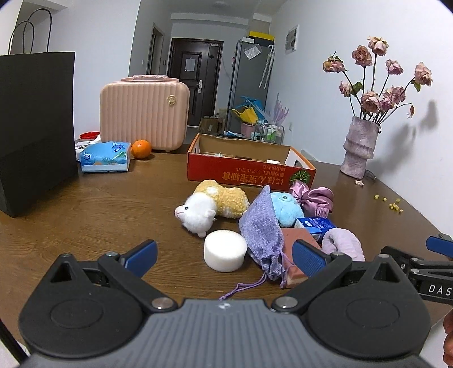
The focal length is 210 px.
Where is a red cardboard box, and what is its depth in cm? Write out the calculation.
Position in the image: (249, 170)
Edges: (186, 156), (316, 170)
Size in the image = sqrt((316 - 186)^2 + (170 - 156)^2) = 131 px
Physical size: about 32.9 cm
Distance from the camera = focal length * physical size / size in the image = 210 * 32.9 / 131 = 52.7 cm
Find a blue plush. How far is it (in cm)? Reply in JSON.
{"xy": [287, 208], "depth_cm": 39.7}
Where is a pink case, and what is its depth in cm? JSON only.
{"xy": [144, 113], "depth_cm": 61.7}
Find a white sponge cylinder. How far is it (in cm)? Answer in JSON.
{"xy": [225, 250], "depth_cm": 27.5}
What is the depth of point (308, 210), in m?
0.41
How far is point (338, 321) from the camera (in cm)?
4.6
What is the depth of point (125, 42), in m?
2.09
